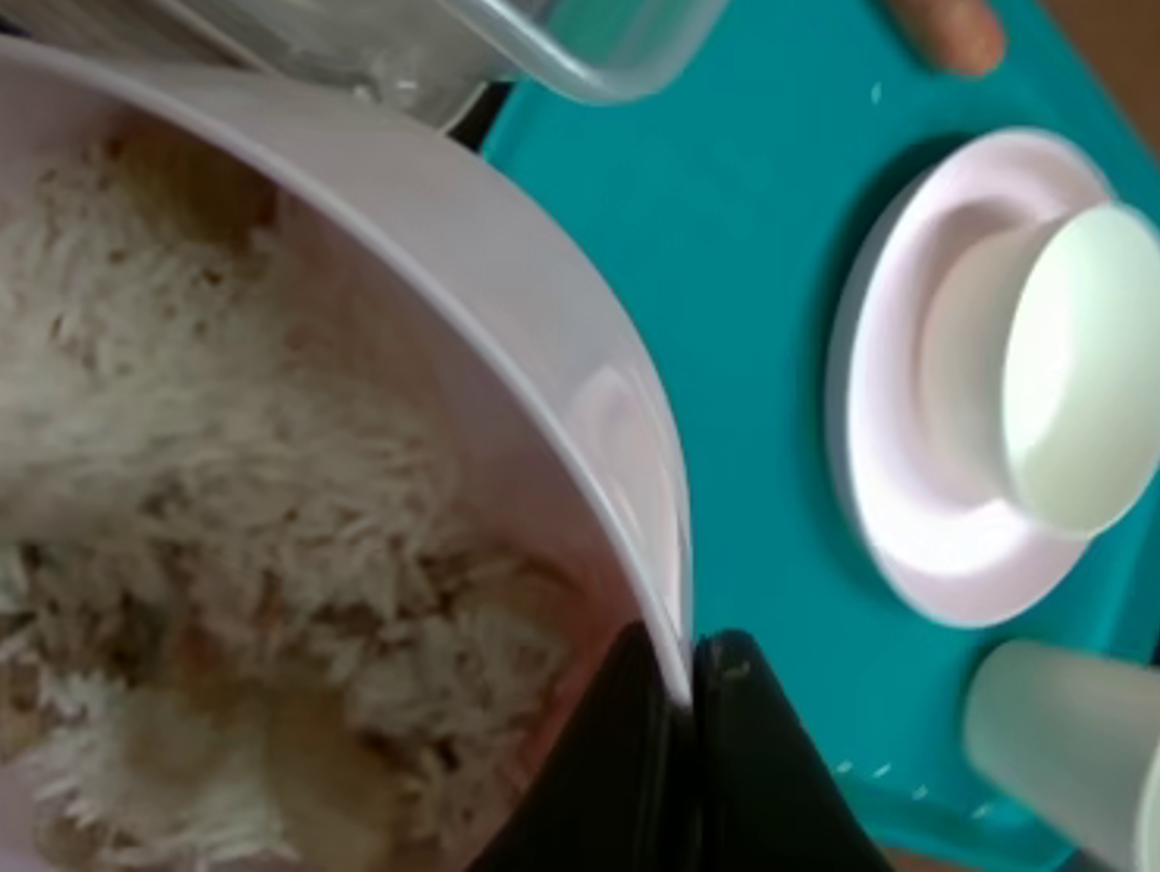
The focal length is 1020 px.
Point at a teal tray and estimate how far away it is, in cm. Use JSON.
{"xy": [722, 183], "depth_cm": 31.8}
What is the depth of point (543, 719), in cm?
12.1
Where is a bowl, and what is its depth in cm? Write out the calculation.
Location: (1064, 421)
Opposite edges: (1051, 221), (1051, 528)
Apparent size = 528 - 221 = 307 px
Physical size ≈ 11.2 cm
Distance = focal length * physical size / apparent size = 1020 * 11.2 / 307 = 37.2 cm
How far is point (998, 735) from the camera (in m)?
0.40
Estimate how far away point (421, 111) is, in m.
0.26
